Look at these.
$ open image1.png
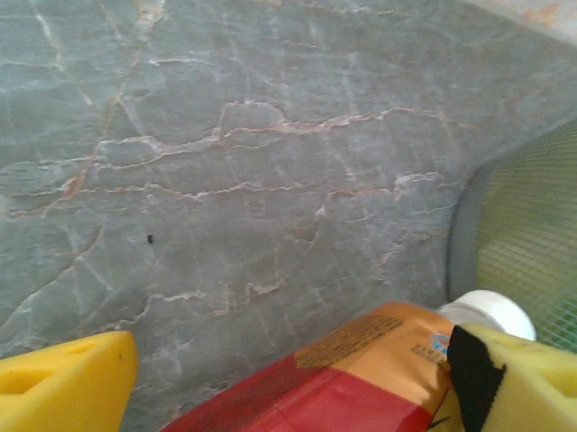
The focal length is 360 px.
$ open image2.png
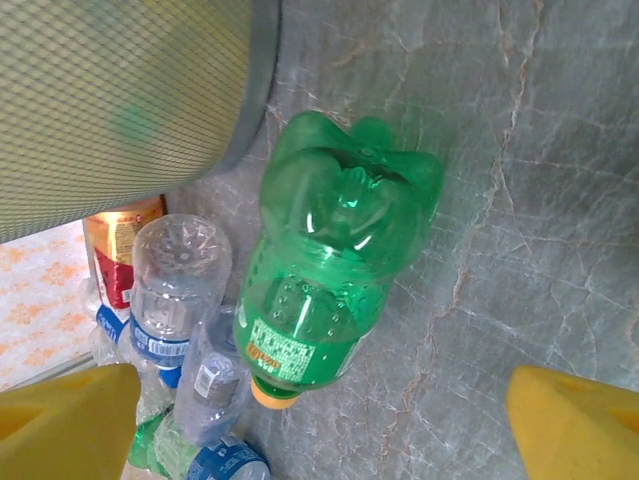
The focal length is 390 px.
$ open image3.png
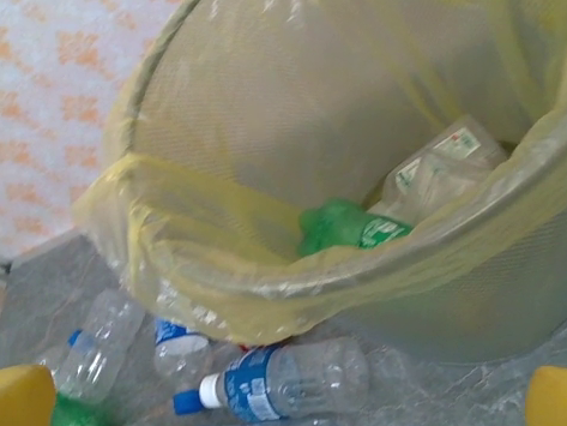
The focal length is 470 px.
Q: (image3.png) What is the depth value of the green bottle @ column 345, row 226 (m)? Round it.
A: 0.35m
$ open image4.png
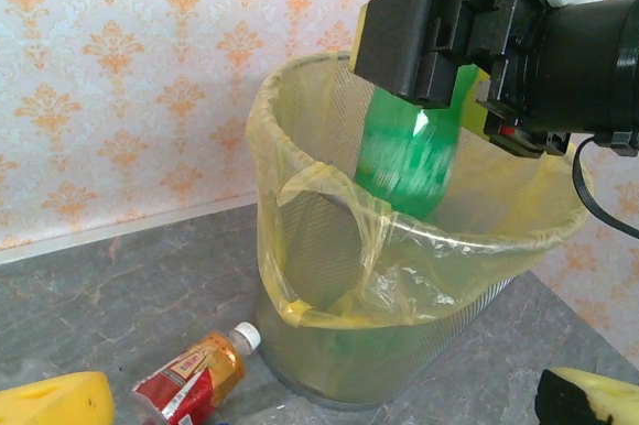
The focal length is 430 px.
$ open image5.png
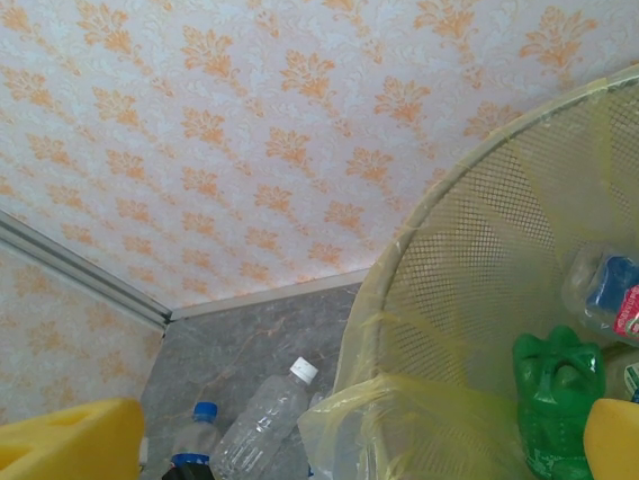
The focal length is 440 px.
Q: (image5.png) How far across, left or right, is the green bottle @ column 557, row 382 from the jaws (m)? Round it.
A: 0.13m right
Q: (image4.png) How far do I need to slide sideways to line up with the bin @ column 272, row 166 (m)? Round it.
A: 0.03m left
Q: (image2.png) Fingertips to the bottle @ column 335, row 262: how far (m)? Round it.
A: 0.04m
